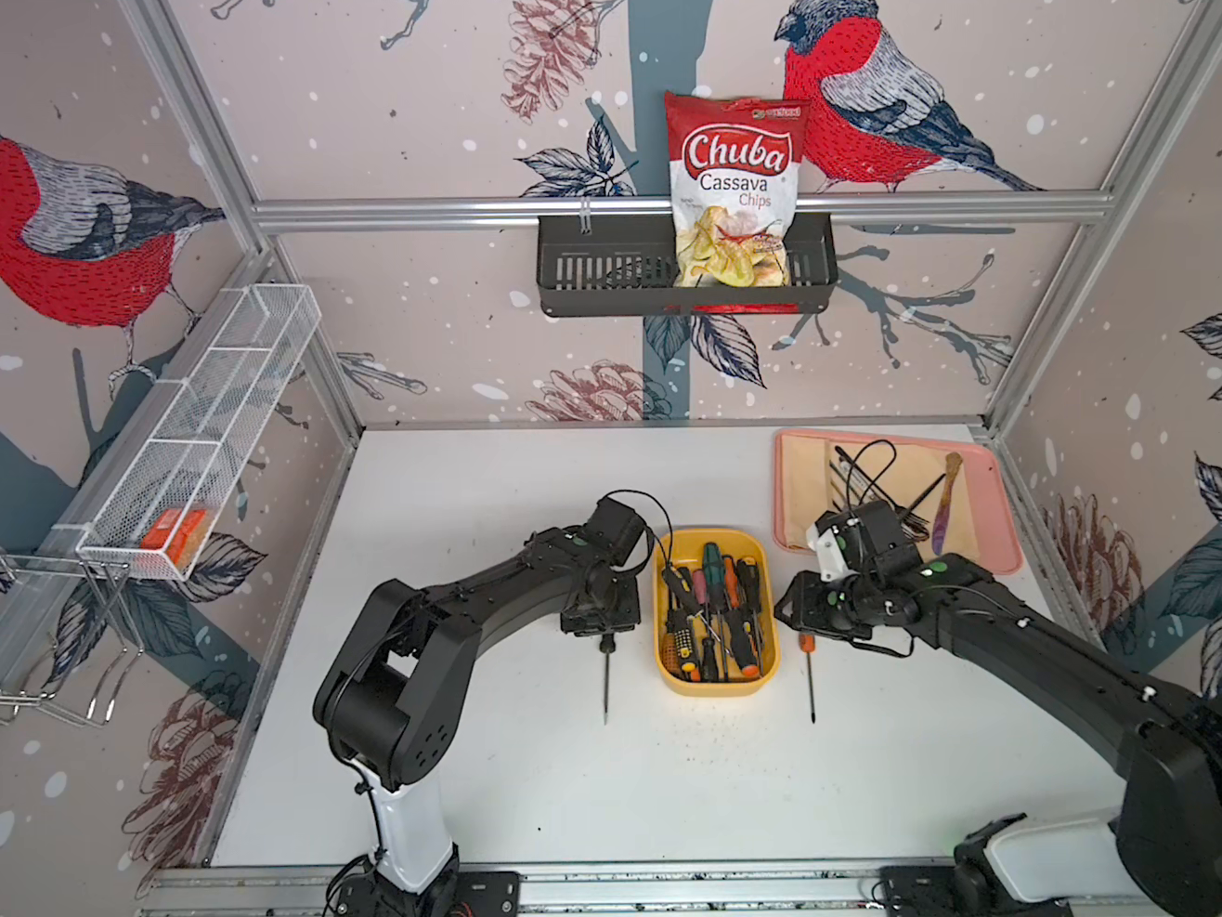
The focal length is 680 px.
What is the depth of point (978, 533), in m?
1.061
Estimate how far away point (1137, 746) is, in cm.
44.2
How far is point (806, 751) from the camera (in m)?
0.869
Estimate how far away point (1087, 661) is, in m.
0.503
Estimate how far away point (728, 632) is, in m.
0.937
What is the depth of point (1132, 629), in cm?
94.9
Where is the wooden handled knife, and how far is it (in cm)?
(955, 459), 116.4 cm
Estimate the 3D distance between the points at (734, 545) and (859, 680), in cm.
25.3
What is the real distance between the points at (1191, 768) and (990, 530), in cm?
69.3
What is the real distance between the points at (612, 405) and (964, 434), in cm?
64.3
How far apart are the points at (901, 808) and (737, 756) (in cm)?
20.6
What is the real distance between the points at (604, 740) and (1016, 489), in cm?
84.6
